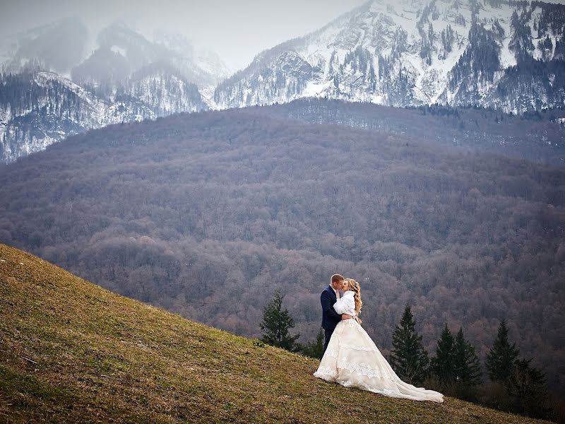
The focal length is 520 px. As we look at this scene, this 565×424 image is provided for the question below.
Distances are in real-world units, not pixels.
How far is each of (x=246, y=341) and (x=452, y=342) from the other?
5623 centimetres

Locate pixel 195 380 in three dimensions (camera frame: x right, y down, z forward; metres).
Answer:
(-2.56, 4.99, 15.49)

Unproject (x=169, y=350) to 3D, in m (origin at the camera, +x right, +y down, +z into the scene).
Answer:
(-3.93, 4.81, 18.23)

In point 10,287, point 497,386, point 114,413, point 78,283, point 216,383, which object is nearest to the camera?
point 114,413

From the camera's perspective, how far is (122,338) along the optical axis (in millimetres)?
18070

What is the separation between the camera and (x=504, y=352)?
74.7m

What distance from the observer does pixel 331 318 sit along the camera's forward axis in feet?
63.8

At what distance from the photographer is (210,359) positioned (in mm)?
18564

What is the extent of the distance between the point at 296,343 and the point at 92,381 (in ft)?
156

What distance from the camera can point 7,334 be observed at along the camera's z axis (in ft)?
47.4

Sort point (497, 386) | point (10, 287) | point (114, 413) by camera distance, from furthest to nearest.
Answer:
point (497, 386), point (10, 287), point (114, 413)

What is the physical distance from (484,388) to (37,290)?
2599 inches

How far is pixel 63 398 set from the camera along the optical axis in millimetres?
11860

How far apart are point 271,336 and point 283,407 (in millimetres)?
41627

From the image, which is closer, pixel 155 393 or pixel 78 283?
pixel 155 393

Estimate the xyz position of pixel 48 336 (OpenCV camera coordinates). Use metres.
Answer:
(-6.88, 3.66, 15.29)

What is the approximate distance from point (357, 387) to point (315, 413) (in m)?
3.84

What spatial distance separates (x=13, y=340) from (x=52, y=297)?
5.59 m

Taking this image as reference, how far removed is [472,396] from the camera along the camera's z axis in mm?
58689

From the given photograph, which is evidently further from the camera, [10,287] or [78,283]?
[78,283]

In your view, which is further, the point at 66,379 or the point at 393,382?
the point at 393,382

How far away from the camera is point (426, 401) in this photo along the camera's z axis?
18.5 metres

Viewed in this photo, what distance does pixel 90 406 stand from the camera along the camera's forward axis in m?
11.9
